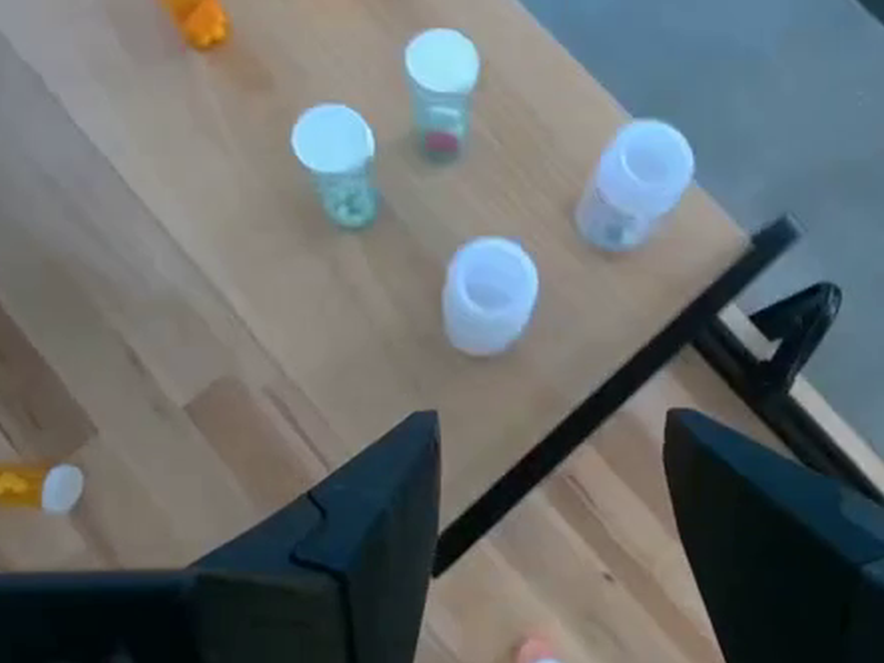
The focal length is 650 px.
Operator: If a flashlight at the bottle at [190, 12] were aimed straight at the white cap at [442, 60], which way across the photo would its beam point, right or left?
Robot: right
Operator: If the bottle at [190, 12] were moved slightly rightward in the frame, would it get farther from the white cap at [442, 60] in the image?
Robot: no
